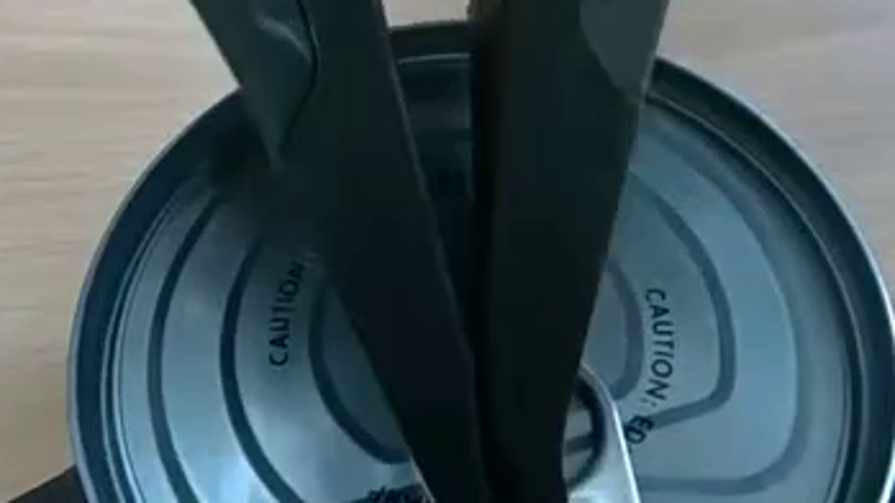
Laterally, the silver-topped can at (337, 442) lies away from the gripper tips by 1.9 cm to the left.
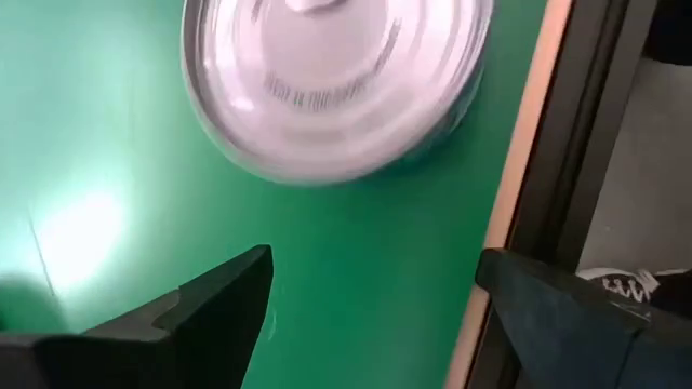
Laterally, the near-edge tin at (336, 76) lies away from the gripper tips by 1.3 cm to the left.
